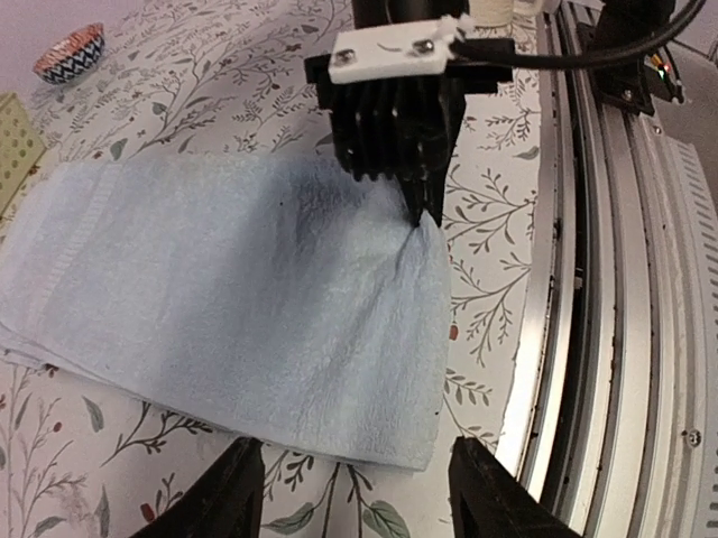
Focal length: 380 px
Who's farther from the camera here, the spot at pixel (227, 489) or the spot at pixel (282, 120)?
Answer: From the camera's viewpoint, the farther of the spot at pixel (227, 489) and the spot at pixel (282, 120) is the spot at pixel (282, 120).
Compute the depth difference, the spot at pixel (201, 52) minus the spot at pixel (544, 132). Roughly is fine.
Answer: The offset in depth of the spot at pixel (201, 52) relative to the spot at pixel (544, 132) is 11cm.
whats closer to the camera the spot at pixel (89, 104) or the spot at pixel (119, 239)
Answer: Depth-wise, of the spot at pixel (89, 104) and the spot at pixel (119, 239), the nearer is the spot at pixel (119, 239).
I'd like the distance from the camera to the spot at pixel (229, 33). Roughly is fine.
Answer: Judging by eye, the spot at pixel (229, 33) is 40cm from the camera.
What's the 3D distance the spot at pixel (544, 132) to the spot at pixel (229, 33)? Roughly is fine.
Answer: The distance of the spot at pixel (544, 132) from the spot at pixel (229, 33) is about 39cm.
